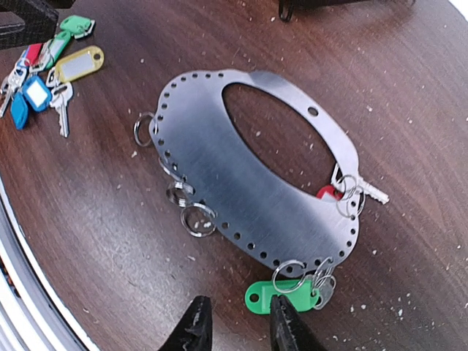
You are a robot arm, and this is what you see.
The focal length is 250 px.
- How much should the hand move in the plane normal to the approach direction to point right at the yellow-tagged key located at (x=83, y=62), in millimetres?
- Move the gripper 134 millimetres left and 107 millimetres up.
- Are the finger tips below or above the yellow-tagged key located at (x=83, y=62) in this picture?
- In the picture, the finger tips are below the yellow-tagged key located at (x=83, y=62).
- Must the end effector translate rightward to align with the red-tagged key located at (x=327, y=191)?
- Yes
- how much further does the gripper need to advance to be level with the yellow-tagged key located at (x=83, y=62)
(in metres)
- Around 0.132 metres to go.
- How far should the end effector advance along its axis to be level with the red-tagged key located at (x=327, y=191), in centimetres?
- 8.3 centimetres.
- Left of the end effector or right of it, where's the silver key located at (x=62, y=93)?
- Left, as far as I can tell.
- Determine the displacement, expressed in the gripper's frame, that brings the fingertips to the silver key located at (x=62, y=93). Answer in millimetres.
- Measured from the fingertips in gripper coordinates, the silver key located at (x=62, y=93) lies 152 millimetres left, 83 millimetres up and 120 millimetres forward.
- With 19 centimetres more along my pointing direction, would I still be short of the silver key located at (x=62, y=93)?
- No
